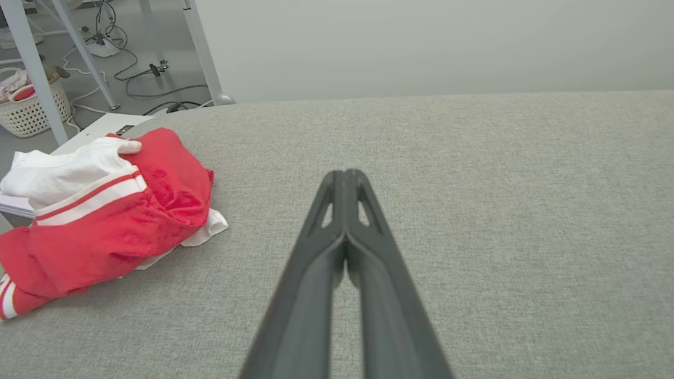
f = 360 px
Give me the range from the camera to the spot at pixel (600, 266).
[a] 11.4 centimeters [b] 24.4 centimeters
b
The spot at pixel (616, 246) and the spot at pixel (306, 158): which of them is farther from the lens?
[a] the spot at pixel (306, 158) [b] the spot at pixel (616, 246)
a
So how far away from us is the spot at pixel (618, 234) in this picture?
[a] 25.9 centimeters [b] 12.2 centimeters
a
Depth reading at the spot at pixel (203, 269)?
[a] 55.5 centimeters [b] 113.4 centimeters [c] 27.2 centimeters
c
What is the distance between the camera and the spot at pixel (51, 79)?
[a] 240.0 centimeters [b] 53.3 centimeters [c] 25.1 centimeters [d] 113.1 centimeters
d
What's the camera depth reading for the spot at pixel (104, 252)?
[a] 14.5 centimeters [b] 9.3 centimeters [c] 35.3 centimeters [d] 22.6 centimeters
d
